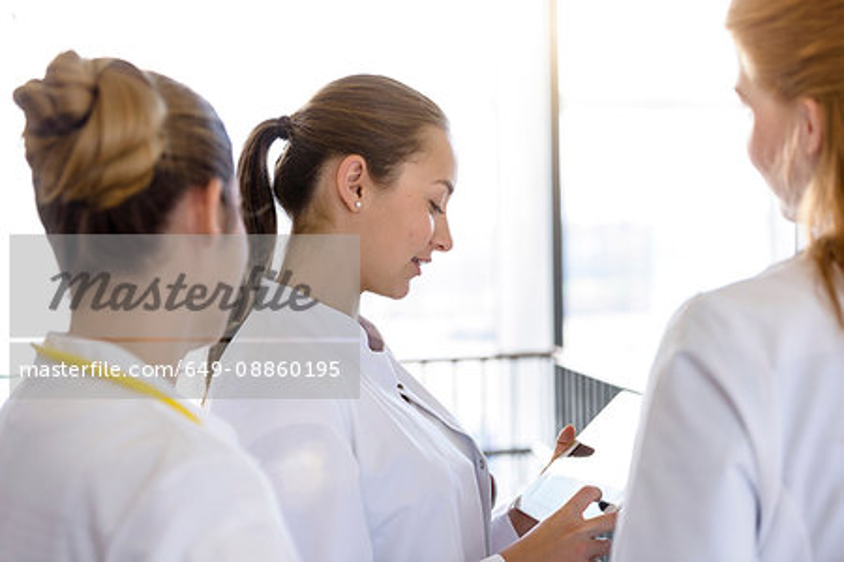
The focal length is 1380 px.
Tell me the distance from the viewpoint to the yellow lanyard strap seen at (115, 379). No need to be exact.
Estimated at 104 cm.
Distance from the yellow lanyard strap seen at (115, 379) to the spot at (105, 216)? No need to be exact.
I'd say 13 cm.
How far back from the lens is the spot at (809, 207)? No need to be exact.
It's about 115 cm away.
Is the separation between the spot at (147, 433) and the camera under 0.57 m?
no
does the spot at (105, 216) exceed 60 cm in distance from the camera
yes
